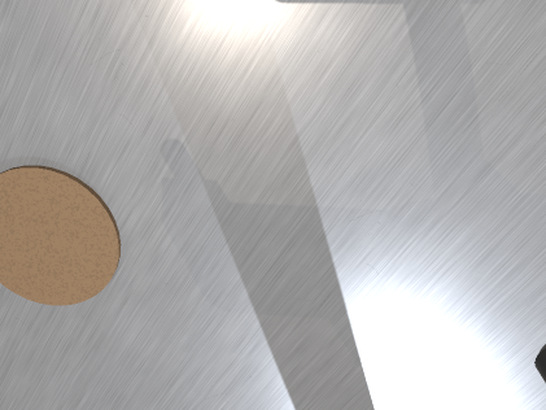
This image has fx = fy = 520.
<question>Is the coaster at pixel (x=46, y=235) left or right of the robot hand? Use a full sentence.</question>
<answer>Horizontally, the coaster is offset from the gripper to the left.</answer>
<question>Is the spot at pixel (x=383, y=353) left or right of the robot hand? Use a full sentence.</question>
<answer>Horizontally, the spot at pixel (x=383, y=353) is offset from the gripper to the right.</answer>
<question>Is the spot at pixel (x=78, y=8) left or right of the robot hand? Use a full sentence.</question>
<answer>Horizontally, the spot at pixel (x=78, y=8) is offset from the gripper to the left.</answer>
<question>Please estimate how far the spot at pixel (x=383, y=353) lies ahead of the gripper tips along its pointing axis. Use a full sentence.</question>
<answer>The forward distance from the fingertips along the gripper's pointing direction to the spot at pixel (x=383, y=353) is 13.1cm.</answer>
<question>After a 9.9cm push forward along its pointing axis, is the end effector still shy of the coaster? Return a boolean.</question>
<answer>true</answer>
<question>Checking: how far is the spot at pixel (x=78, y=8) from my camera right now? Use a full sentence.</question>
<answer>The spot at pixel (x=78, y=8) lies at roughly 24.5cm from the camera.</answer>
